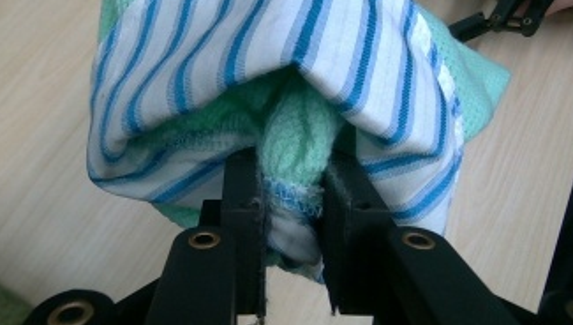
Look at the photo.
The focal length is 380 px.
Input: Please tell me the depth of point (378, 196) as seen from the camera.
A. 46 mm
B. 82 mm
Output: B
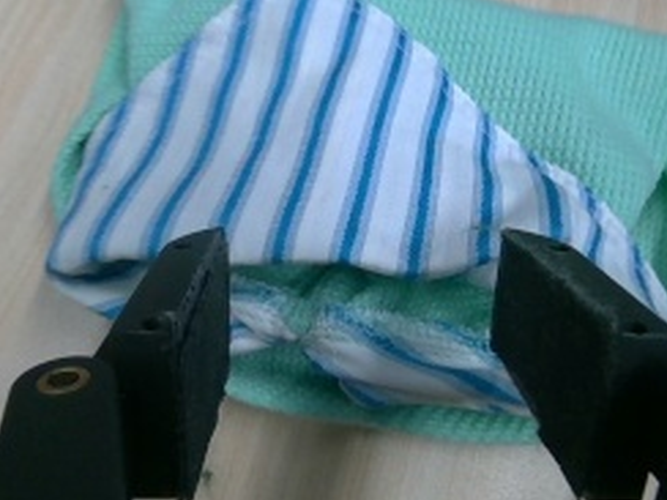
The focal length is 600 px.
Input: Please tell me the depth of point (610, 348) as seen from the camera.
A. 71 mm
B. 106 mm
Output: A
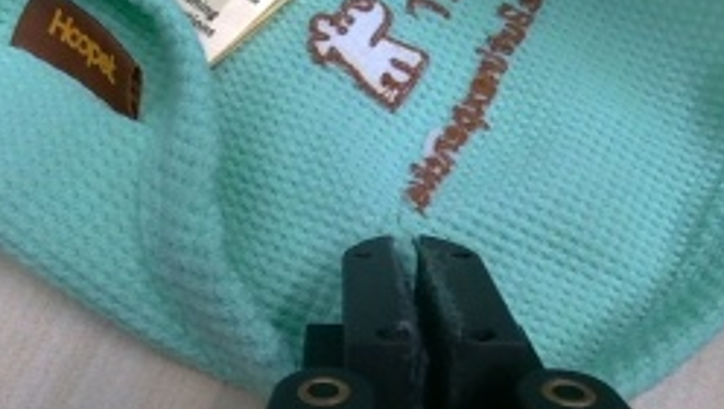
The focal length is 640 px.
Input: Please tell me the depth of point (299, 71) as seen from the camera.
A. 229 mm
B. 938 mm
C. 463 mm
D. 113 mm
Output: D
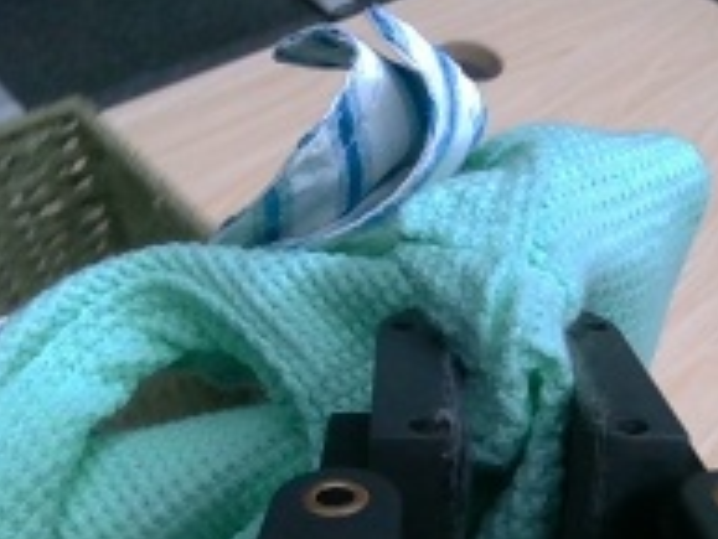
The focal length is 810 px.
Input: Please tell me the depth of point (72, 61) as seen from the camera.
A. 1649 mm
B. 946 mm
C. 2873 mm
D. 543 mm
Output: A
